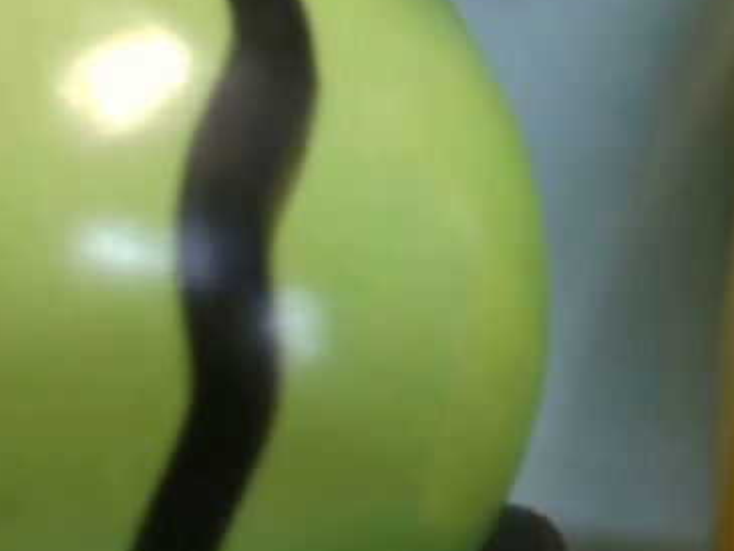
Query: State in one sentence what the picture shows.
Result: The picture is a blurry close-up of a shiny green rounded object with a dark wavy stripe against a blue-grey background.
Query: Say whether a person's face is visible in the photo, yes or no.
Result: No, there is no person's face in view.
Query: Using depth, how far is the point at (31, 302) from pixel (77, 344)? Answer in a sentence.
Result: The actual distance between the point at (31, 302) and pixel (77, 344) is close to 0.4 centimetres.
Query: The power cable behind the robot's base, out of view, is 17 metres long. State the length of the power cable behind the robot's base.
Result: The power cable is 17 metres long.
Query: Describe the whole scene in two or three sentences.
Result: A glossy, rounded green object fills most of the view, with a dark wavy stripe running down it and bright reflections on its surface. A small dark rounded shape shows at the bottom edge, and the background is a blurry blue-grey.
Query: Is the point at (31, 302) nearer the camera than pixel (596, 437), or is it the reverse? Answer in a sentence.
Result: In this photo, of the point at (31, 302) and pixel (596, 437), the one closer to the camera is the point at (31, 302).
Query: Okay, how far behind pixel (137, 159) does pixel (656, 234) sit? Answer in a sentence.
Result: The depth gap between pixel (137, 159) and the farther pixel (656, 234) is 6.2 centimetres.
